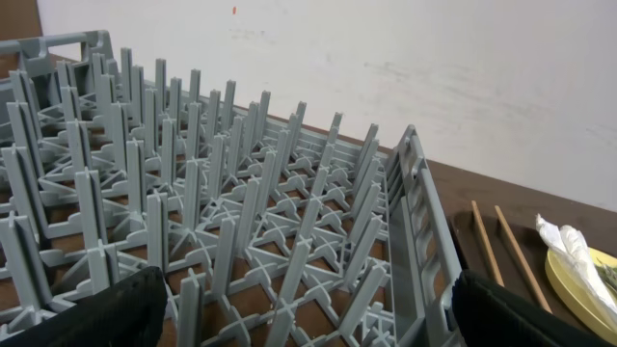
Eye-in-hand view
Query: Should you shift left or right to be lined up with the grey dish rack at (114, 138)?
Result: left
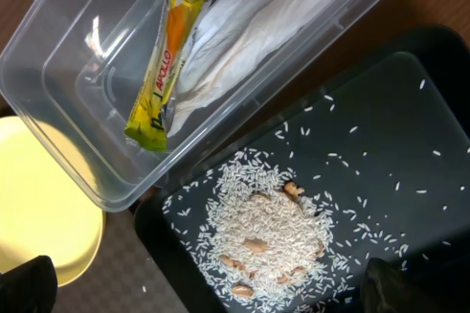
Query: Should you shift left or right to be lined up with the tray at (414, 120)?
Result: right
